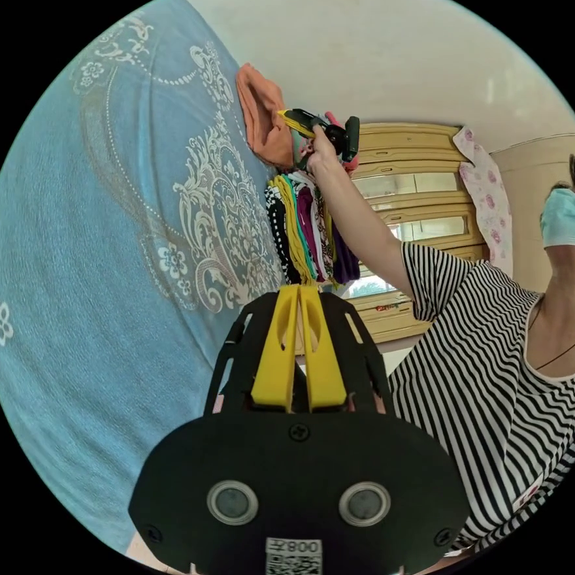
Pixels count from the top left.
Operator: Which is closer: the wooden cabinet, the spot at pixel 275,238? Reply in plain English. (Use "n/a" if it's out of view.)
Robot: Of the wooden cabinet and the spot at pixel 275,238, nearest the camera position is the spot at pixel 275,238.
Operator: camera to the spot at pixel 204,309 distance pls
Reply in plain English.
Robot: The spot at pixel 204,309 sits 29.5 cm from the camera.
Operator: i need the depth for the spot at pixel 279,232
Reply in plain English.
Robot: Looking through the camera, the spot at pixel 279,232 is about 80.3 cm away.
